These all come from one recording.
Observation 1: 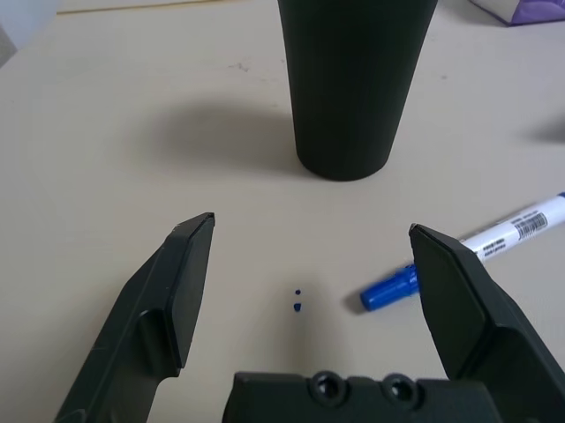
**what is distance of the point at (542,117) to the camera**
25.8 centimetres

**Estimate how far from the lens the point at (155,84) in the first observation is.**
36.2 centimetres

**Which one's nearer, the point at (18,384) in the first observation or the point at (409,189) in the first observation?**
the point at (18,384) in the first observation

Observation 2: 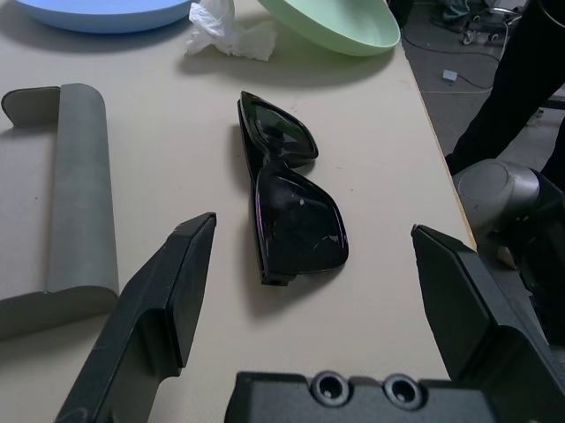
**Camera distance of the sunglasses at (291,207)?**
19.1 centimetres

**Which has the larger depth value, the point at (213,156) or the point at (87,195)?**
the point at (213,156)

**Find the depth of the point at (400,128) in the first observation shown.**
26.8 centimetres

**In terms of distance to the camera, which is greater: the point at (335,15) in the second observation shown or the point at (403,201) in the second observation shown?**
the point at (335,15) in the second observation shown

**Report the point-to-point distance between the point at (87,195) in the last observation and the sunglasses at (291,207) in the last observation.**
10.4 centimetres

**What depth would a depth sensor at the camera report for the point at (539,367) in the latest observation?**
6.9 centimetres

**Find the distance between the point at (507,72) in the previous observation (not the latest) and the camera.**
30.2 centimetres

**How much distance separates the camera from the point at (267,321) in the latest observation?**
16.7 centimetres

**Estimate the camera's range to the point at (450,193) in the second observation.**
23.7 centimetres

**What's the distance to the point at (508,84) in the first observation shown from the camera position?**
29.0 centimetres

